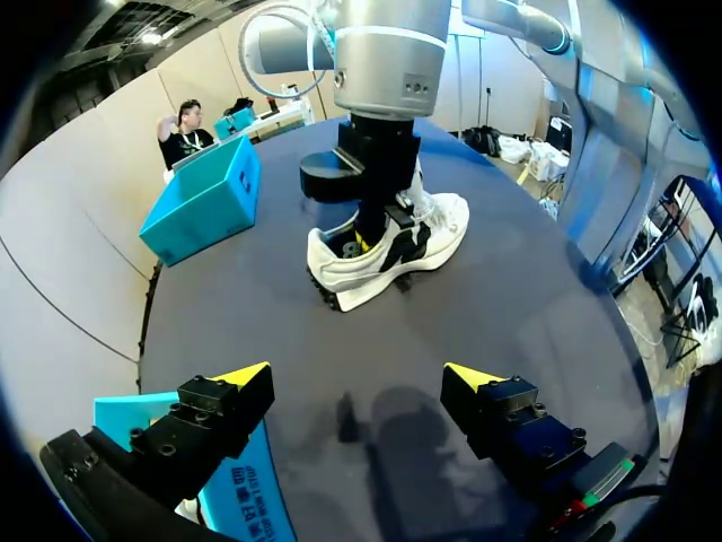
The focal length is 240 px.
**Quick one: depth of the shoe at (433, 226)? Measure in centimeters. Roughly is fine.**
34

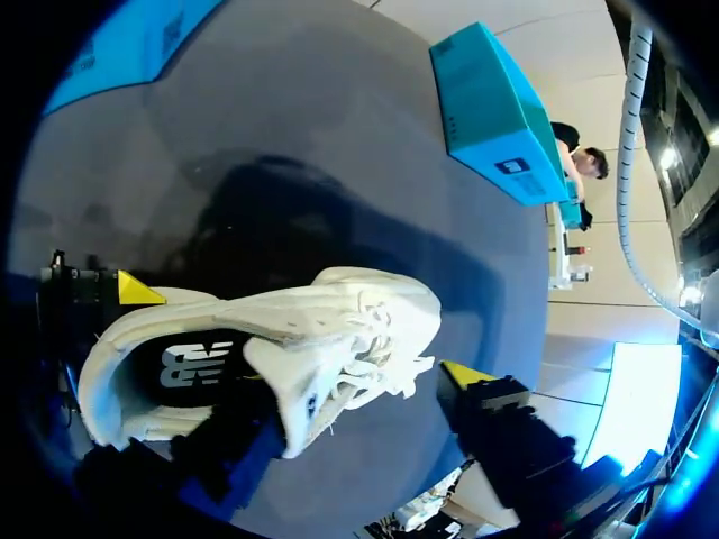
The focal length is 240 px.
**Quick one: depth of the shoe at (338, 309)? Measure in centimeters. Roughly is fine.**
13

